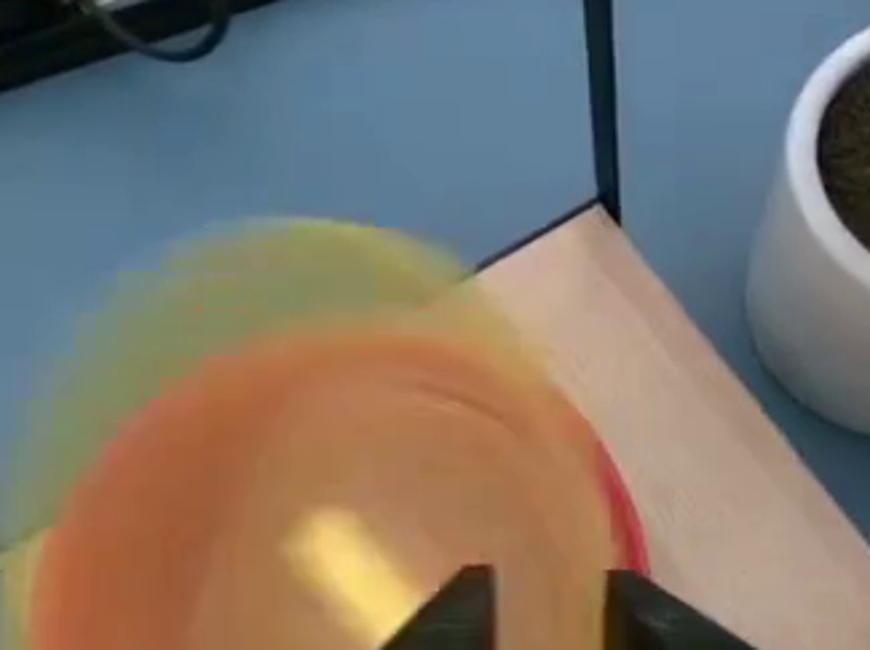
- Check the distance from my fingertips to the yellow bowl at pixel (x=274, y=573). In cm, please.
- Roughly 7.8 centimeters
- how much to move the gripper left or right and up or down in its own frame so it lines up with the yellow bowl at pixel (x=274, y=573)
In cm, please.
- Left 4.9 centimeters and down 2.6 centimeters
